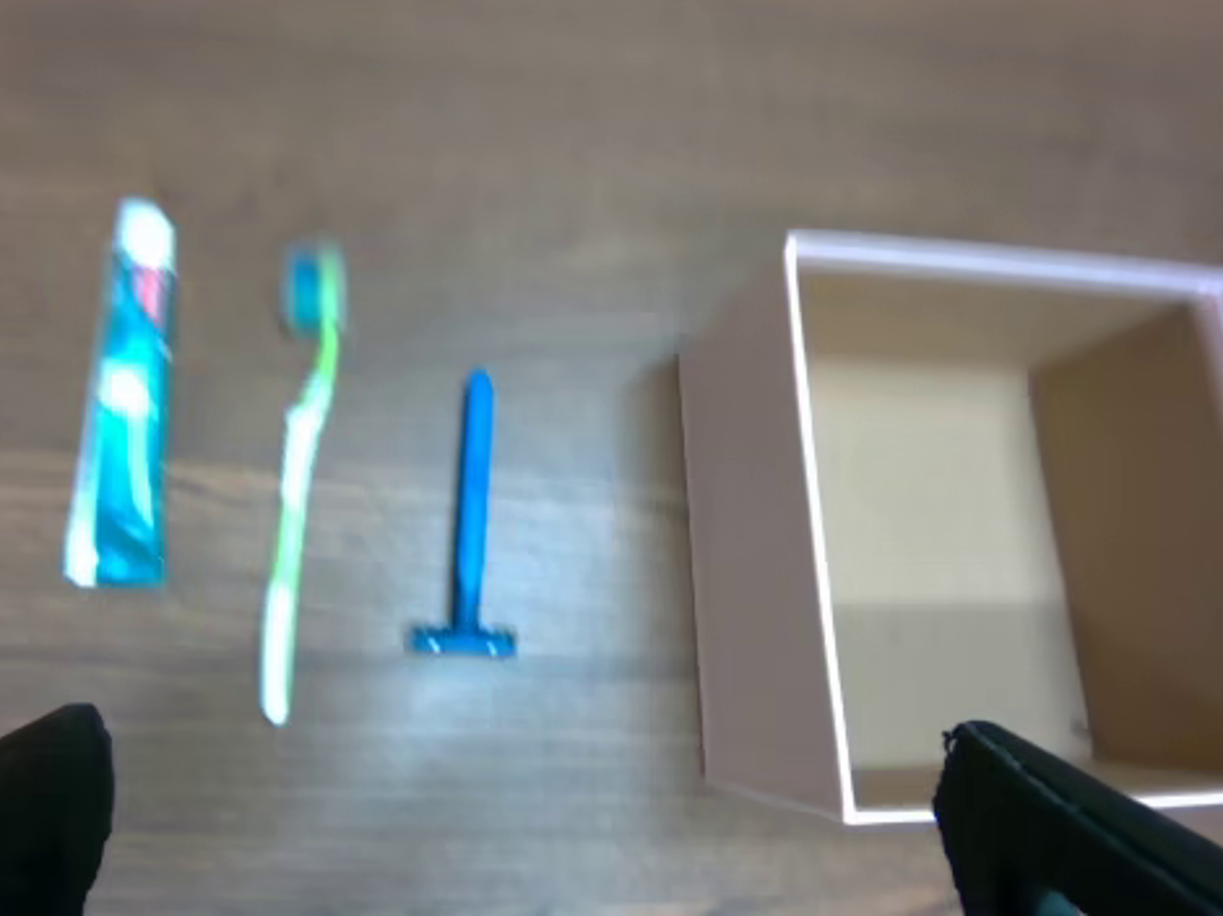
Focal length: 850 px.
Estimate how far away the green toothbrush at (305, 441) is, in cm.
34.8
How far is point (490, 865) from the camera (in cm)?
31.2
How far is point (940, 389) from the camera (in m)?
0.404
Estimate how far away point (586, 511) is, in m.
0.355
